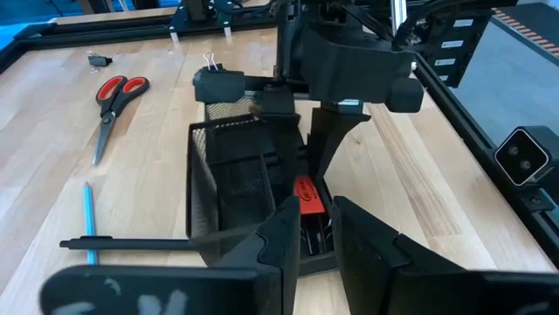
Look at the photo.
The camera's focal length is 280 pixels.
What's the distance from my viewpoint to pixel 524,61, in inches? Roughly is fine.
72 in

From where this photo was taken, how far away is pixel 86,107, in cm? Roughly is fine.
43 cm

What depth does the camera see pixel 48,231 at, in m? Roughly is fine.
0.28 m

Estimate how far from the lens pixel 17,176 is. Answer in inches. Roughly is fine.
13 in

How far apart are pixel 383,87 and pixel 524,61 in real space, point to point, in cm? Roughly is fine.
233 cm

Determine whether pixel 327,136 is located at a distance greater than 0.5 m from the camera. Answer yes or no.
no

